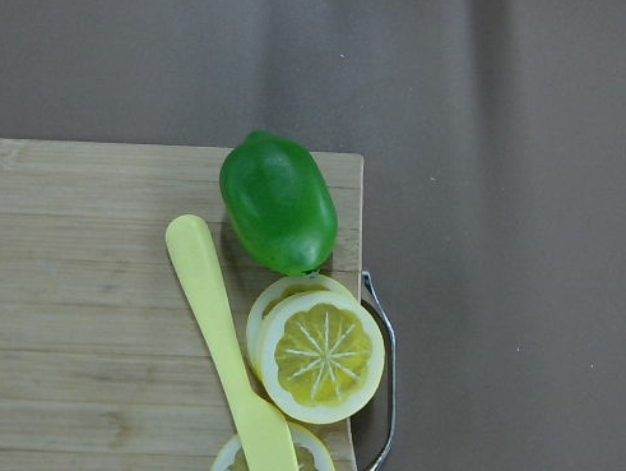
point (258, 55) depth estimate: 34.7 cm
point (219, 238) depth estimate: 30.5 cm
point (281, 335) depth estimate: 27.8 cm
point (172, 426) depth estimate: 28.4 cm
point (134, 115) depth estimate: 33.8 cm
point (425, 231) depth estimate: 32.0 cm
